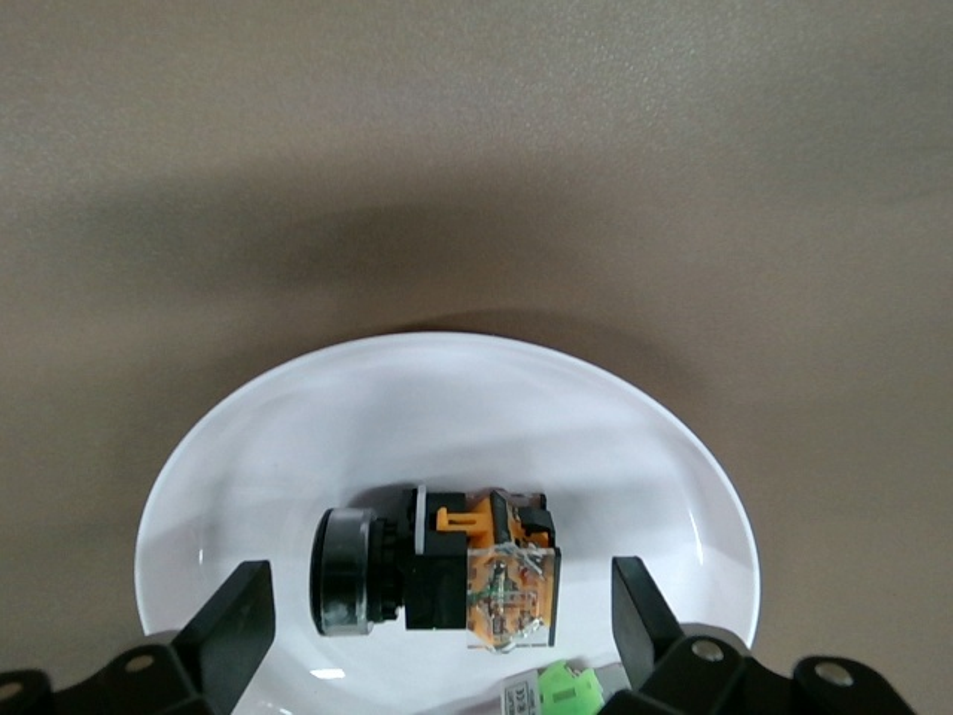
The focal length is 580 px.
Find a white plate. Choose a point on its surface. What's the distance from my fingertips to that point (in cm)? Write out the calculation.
Where the fingertips would meet: pixel (441, 569), depth ≈ 16.4 cm
White plate: pixel (359, 420), depth ≈ 16.3 cm
Forward = object depth - fingertip depth = 16.3 - 16.4 = -0.1 cm
Right of the fingertips ≈ -2.3 cm
Down from the fingertips ≈ -4.2 cm
Distance = sqrt(forward^2 + right^2 + down^2) = sqrt((-0.1)^2 + (-2.3)^2 + (-4.2)^2) = 4.8 cm
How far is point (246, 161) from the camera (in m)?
0.146
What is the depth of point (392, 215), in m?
0.150
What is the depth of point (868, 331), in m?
0.158
